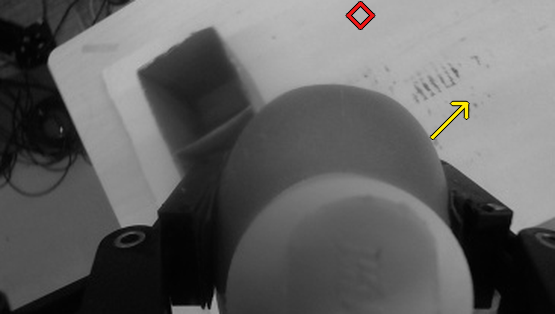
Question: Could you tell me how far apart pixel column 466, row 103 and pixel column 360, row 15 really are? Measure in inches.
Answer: That's roughly 7.7 in.

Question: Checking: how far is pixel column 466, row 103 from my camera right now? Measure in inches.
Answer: It's about 17.8 in away.

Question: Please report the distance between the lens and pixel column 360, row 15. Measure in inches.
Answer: Around 18.7 in.

